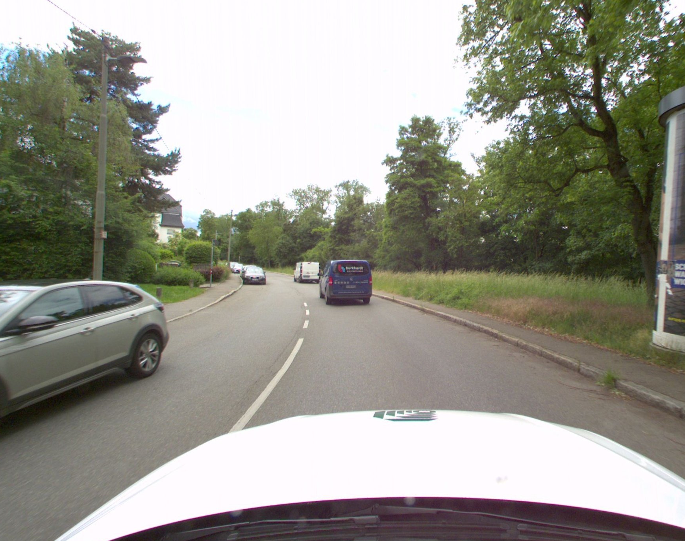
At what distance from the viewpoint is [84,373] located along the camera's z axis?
5.02 meters

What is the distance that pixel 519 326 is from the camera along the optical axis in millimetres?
8717

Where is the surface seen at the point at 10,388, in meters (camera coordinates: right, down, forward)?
(-3.09, 1.10, 4.18)

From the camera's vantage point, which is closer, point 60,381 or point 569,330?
point 60,381

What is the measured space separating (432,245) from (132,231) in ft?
68.5

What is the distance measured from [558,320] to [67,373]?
8.63 metres

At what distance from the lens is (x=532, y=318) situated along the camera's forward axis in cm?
895

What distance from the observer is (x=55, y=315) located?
16.0 feet

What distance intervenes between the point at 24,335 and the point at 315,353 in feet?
13.1

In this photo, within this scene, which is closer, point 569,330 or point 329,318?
point 569,330

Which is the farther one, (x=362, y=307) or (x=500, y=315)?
(x=362, y=307)

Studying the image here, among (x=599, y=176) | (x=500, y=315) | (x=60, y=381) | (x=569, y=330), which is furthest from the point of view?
(x=599, y=176)

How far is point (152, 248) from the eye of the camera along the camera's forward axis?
30068 millimetres

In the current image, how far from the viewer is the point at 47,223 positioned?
1882 centimetres

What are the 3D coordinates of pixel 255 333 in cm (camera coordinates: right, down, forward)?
(-207, 154, 1001)

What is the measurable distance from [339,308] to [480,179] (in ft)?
23.1

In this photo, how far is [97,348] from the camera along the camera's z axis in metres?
5.21

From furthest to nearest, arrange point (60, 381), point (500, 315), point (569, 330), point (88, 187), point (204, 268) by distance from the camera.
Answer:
point (204, 268) → point (88, 187) → point (500, 315) → point (569, 330) → point (60, 381)

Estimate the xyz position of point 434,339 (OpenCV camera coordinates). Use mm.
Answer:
(2024, 1475, 8020)

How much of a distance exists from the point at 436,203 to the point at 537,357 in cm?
2416

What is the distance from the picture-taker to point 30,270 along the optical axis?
19.0 metres

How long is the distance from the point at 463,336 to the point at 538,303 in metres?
2.41

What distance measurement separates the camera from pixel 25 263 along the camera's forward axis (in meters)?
18.9
